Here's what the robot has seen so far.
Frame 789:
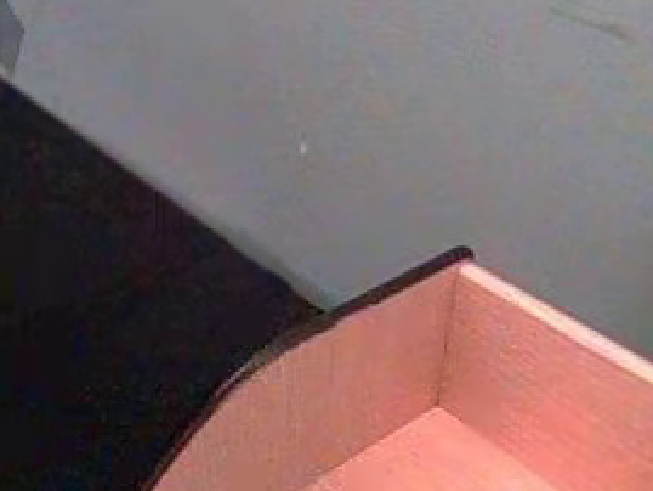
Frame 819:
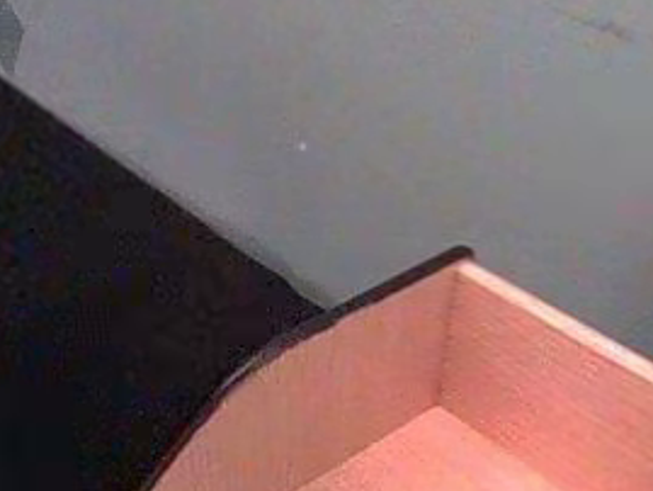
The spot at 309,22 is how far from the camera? Approximately 17.0 inches.
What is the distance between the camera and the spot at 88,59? That's 24.0 inches.
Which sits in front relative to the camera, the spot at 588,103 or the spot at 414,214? The spot at 588,103 sits closer.
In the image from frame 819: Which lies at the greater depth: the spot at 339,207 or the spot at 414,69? The spot at 339,207 is the more distant one.
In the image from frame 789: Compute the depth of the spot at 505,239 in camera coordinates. 15.2 inches or so.
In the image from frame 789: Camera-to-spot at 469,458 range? Approximately 11.3 inches.
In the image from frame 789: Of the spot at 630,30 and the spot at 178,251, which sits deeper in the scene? Looks like the spot at 178,251.
